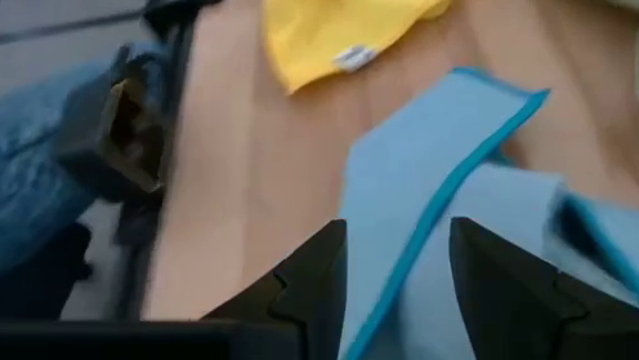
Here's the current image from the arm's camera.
<question>What distance separates point 179,8 from the camera?
A: 310 mm
B: 520 mm</question>
<answer>A</answer>
<question>What's the camera depth reading for point 98,244?
A: 219 mm
B: 514 mm
C: 336 mm</question>
<answer>A</answer>
<question>Which is farther away in this picture, point 18,1 or point 14,71?
A: point 14,71
B: point 18,1</question>
<answer>B</answer>
